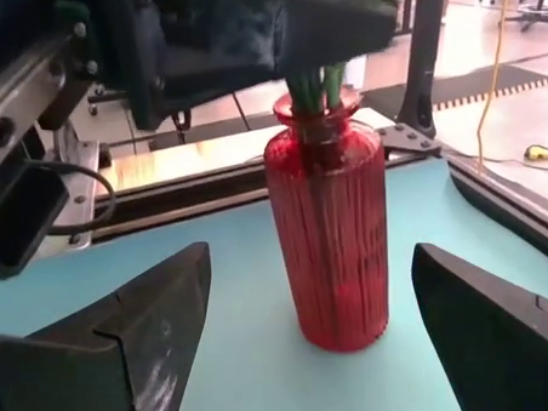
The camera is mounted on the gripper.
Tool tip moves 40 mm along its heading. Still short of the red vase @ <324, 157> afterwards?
yes

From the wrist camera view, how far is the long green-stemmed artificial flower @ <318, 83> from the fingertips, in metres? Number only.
0.070

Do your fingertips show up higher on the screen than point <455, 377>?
yes

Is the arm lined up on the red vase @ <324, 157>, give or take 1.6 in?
yes

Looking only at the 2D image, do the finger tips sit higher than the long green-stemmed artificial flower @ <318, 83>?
no

